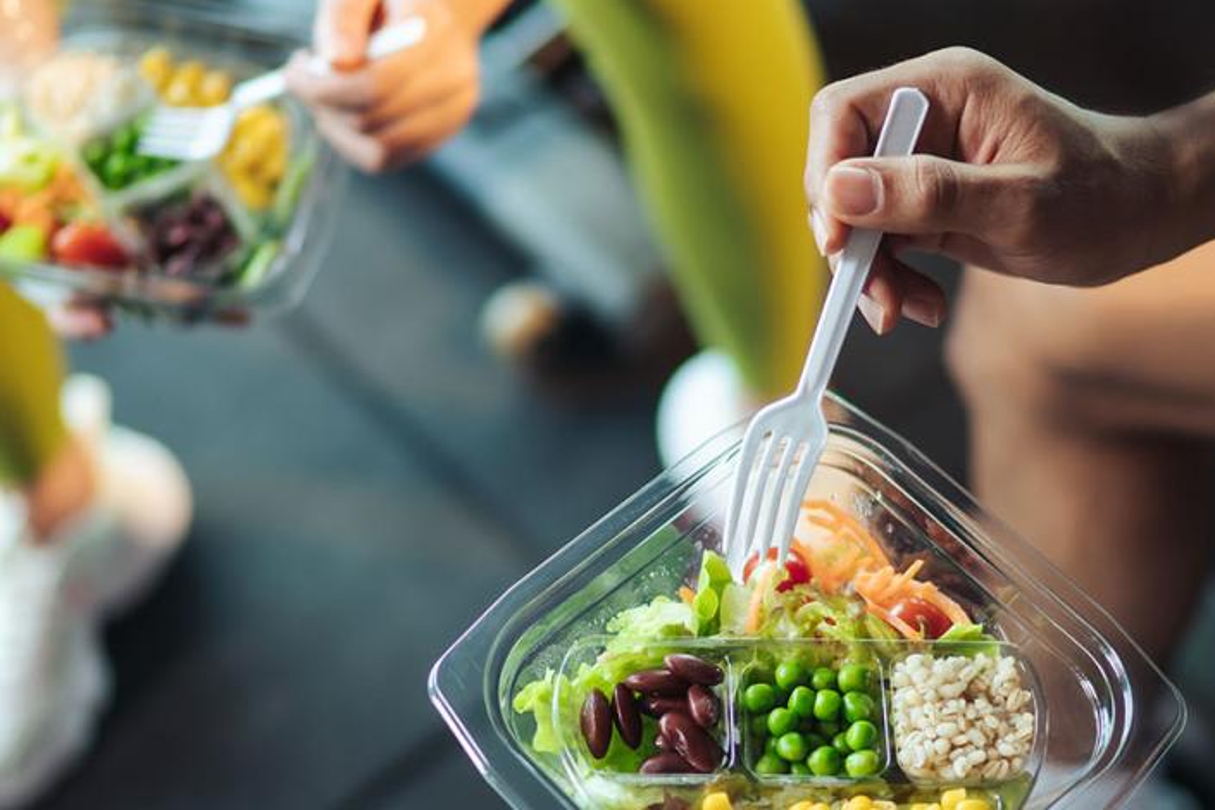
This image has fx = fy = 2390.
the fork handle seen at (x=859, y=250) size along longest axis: 99 mm.
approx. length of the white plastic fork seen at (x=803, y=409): 161 mm.
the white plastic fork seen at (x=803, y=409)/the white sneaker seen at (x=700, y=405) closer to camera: The white plastic fork.
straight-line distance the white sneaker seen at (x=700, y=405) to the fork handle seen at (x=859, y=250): 656 mm.
